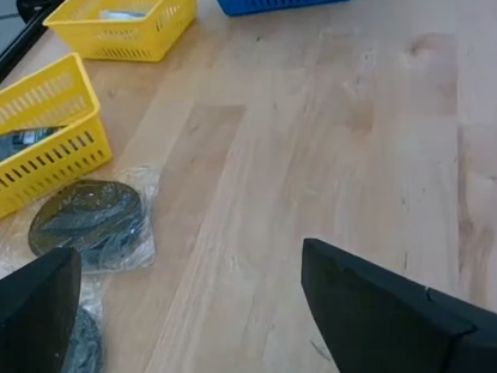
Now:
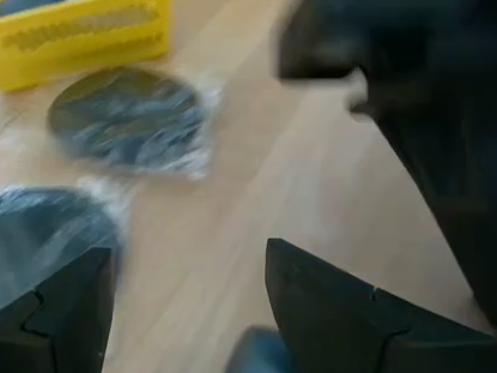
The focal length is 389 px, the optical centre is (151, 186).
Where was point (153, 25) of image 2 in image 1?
[92, 146]
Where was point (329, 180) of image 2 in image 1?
[246, 243]
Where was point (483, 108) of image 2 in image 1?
moved
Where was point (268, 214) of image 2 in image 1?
[205, 283]
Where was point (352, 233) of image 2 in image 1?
[267, 284]
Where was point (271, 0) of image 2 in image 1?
[184, 91]
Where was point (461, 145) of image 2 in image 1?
moved
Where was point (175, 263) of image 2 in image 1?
[143, 341]
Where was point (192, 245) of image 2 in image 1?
[153, 323]
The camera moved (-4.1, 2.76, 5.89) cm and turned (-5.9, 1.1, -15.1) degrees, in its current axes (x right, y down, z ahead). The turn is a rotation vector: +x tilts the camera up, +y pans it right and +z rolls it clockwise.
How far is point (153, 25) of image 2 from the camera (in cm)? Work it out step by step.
Match in image 1: (92, 146)
Lens distortion: small
Corrected for the turn = (92, 146) rotated by (5.9, -1.1, 15.1) degrees = (101, 90)
Shift in y = 90 - 25 = 65 px
Pixels from centre = 90 - 186 = -96 px
Depth = (focal length · move down - pixels from centre · move ahead) / shift = (389 · 2.76 - (-96) · 5.89) / 65 = (1073.64 - (-565.44)) / 65 = 1639.08 / 65 = 25.2 cm
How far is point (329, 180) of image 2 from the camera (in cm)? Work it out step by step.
Match in image 1: (246, 243)
Lens distortion: small
Corrected for the turn = (246, 243) rotated by (5.9, -1.1, 15.1) degrees = (224, 224)
Shift in x = 224 - 329 = -105 px
Pixels from centre = 224 - 151 = 73 px
Depth = (focal length · move right - pixels from centre · move ahead) / shift = (389 · (-4.1) - 73 · 5.89) / (-105) = (-1594.9 - 429.97) / (-105) = -2024.87 / (-105) = 19.3 cm
